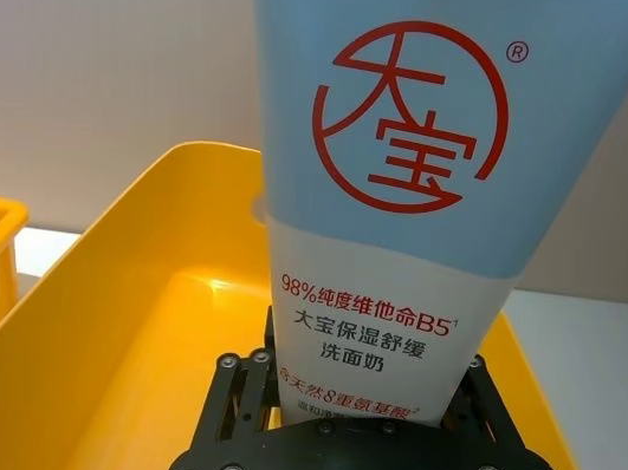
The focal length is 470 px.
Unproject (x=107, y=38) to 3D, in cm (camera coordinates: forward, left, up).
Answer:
(33.3, 14.9, 14.2)

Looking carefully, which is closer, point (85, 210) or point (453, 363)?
point (453, 363)

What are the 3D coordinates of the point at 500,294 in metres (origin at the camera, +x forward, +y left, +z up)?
(0.105, -0.042, -0.014)

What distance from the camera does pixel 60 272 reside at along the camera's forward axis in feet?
0.633

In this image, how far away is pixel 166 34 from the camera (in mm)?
336

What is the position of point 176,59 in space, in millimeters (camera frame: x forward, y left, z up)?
(345, 102, 131)

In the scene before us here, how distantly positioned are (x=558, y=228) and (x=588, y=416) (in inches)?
6.90

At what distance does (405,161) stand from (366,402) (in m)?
0.065

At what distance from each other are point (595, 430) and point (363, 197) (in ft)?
1.232

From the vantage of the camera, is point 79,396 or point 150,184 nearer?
point 79,396

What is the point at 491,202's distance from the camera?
90mm

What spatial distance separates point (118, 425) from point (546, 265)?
41.9cm

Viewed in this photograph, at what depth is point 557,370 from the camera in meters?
0.405

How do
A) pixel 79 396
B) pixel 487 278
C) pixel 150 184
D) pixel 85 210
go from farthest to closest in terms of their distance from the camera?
pixel 85 210 > pixel 150 184 > pixel 79 396 > pixel 487 278

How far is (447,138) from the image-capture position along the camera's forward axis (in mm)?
85

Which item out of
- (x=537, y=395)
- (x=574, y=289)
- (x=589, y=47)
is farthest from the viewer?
(x=574, y=289)

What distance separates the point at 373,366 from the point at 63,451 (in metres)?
0.189

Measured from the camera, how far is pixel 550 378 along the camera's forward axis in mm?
394

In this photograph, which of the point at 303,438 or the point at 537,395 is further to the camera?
the point at 537,395

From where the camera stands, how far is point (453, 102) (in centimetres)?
8.2

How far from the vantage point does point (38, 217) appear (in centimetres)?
40.3

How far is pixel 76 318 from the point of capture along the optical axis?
0.701 feet

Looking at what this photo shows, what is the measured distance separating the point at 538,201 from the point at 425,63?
0.117 feet
